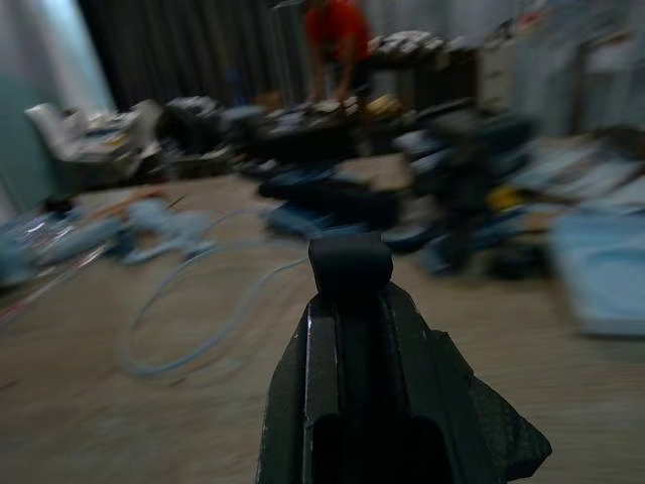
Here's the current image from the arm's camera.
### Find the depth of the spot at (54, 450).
24.1 centimetres

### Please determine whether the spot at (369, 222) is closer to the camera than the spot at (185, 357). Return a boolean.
false

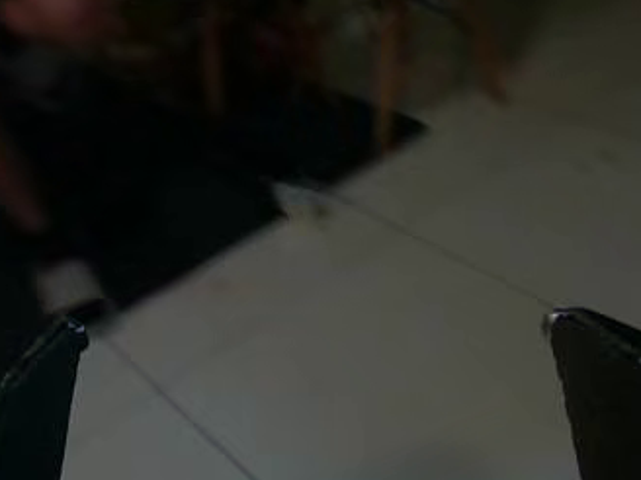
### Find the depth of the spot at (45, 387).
8.6 centimetres

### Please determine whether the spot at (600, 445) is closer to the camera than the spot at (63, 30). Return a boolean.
true

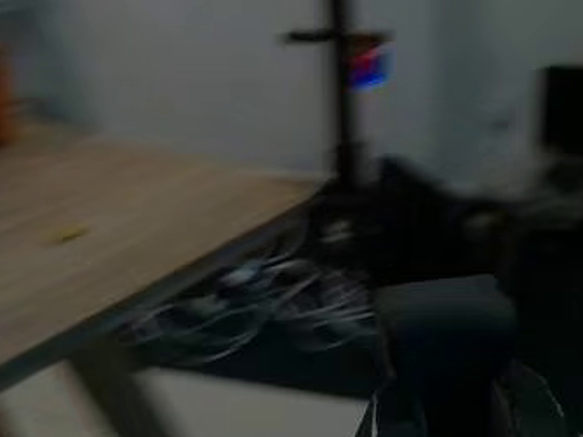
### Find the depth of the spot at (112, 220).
50.5 centimetres

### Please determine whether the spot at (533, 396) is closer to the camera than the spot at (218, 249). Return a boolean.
true

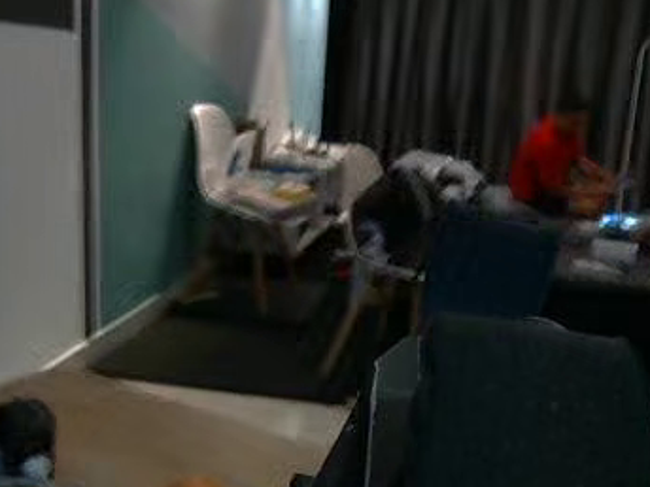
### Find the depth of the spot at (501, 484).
6.6 centimetres

